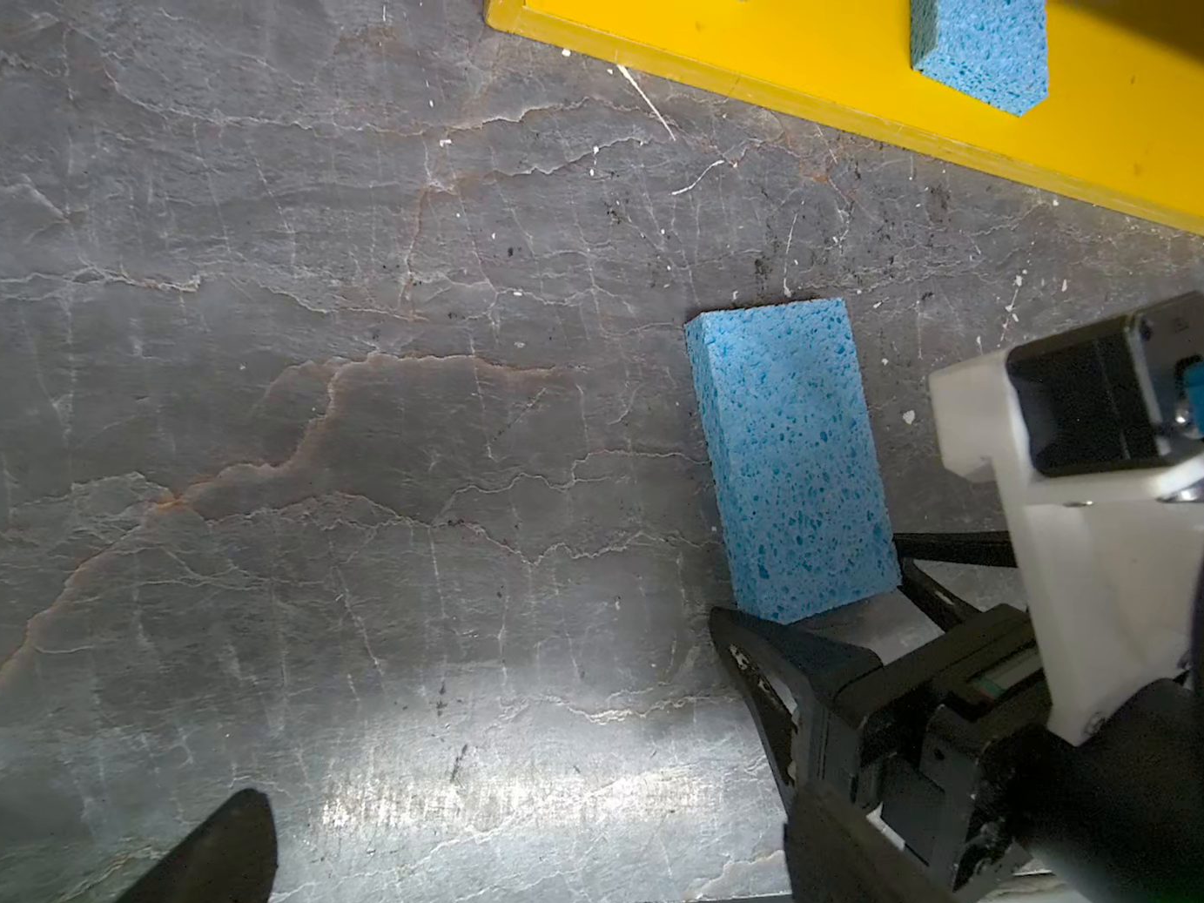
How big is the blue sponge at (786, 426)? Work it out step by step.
Physical size ≈ 11.7 cm
Endpoints: (764, 308), (822, 610)
Size in the image = √((822 - 764)² + (610 - 308)²) = 308 px
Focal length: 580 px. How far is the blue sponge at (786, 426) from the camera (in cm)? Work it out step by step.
Distance = focal length × physical size / size in the image = 580 × 11.7 / 308 = 22.0 cm
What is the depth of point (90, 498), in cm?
17.6
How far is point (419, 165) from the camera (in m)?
0.217
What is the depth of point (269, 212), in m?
0.199
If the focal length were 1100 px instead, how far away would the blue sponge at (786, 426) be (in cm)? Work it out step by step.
Distance = focal length × physical size / size in the image = 1100 × 11.7 / 308 = 41.8 cm
